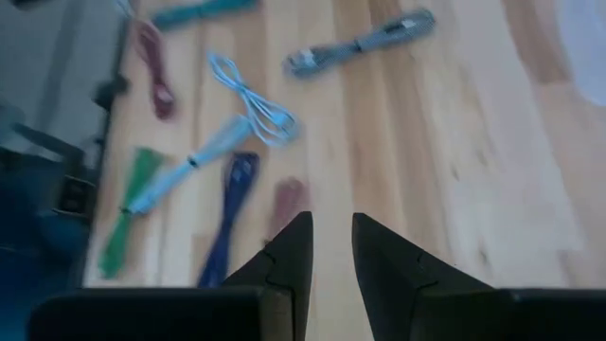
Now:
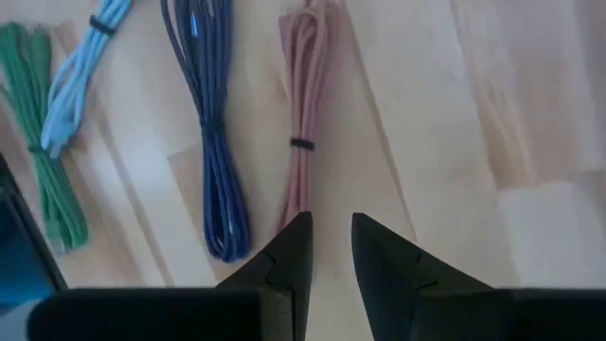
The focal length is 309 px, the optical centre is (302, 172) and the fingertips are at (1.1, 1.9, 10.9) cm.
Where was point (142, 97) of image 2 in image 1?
[195, 201]
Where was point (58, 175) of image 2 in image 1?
[126, 228]
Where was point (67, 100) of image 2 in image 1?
[155, 190]
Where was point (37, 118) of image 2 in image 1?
[133, 194]
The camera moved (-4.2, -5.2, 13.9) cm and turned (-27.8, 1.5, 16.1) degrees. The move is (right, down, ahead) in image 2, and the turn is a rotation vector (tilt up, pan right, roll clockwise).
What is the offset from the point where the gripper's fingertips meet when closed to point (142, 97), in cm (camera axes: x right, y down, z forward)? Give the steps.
Same point in image 1: (195, 201)
Lens distortion: small
With the camera's turn undone = (195, 201) rotated by (27.8, -1.5, -16.1) degrees = (171, 79)
Shift in x = 171 - 142 = 29 px
Pixels from centre = 171 - 302 = -131 px
Depth = (focal length × move right - pixels from centre × move ahead) / shift = (309 × (-4.2) - (-131) × 13.9) / 29 = (-1297.8 - (-1820.9)) / 29 = 523.1 / 29 = 18.0 cm
Right of the camera = (x - centre x) × depth / focal length = (142 - 302) × 18.0 / 309 = -9.3 cm
Down from the camera = (y - centre y) × depth / focal length = (97 - 172) × 18.0 / 309 = -4.4 cm
From the fingertips = (right, down, depth) - fingertips = (-9.3, -4.4, 18.0) - (1.1, 1.9, 10.9) = (-10.4, -6.3, 7.1) cm
Would closing now pinch that exact spot? no
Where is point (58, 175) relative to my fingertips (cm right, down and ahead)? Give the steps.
Same point in image 1: (126, 228)
Lens distortion: small
With the camera's turn undone = (126, 228) rotated by (27.8, -1.5, -16.1) degrees = (118, 126)
Shift in x = 118 - 58 = 60 px
Pixels from centre = 118 - 302 = -184 px
Depth = (focal length × move right - pixels from centre × move ahead) / shift = (309 × (-4.2) - (-184) × 13.9) / 60 = (-1297.8 - (-2557.6)) / 60 = 1259.8 / 60 = 21.0 cm
Right of the camera ≈ -16.9 cm
Down from the camera ≈ 0.2 cm
From the fingertips = (right, down, depth) - fingertips = (-16.9, 0.2, 21.0) - (1.1, 1.9, 10.9) = (-18.0, -1.7, 10.1) cm
Would closing now pinch that exact spot? no
